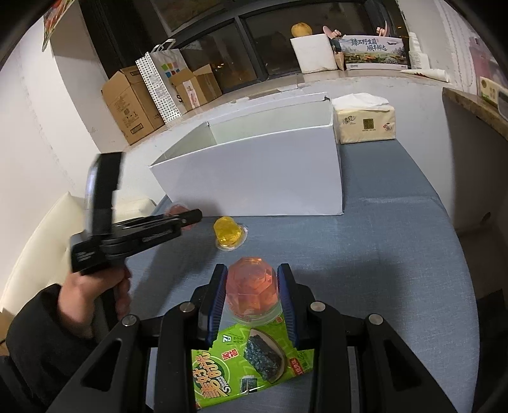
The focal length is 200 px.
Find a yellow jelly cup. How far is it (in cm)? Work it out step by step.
Location: (229, 237)
Edges: (213, 225), (242, 244)
Apparent span = sqrt((242 - 213)^2 + (244 - 225)^2) = 35 px
Actual span: about 4.7 cm
Distance from the camera = focal length * actual span / apparent span = 200 * 4.7 / 35 = 26.9 cm
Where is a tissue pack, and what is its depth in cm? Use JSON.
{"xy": [365, 122], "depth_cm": 30.8}
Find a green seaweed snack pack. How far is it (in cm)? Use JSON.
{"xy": [251, 356], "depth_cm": 13.8}
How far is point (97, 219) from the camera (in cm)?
13.5
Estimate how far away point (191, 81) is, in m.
0.71
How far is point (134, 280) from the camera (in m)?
0.28
